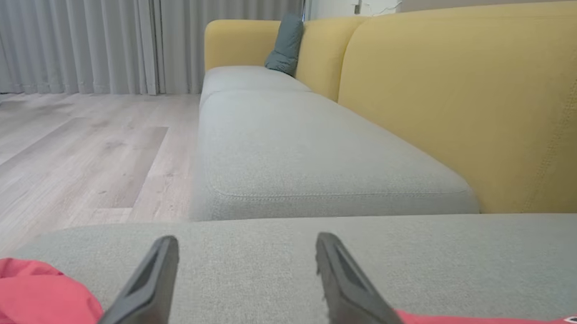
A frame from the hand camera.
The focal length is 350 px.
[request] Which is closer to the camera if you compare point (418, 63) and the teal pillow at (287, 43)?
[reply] Point (418, 63) is closest.
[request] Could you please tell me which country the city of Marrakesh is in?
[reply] Marrakesh is in Morocco.
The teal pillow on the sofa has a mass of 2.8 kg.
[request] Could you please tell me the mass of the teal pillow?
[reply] The teal pillow has a mass of 2.8 kg.
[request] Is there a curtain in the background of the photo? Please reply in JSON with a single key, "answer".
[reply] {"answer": "yes"}
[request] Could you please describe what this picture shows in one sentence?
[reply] A gripper's two dark fingers point over a light grey sofa seat with yellow backrests, with some red fabric at the lower edges and a pale wood-look floor and grey curtains in the background.
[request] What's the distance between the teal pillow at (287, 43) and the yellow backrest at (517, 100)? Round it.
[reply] About 1.9 metres, straight-line.
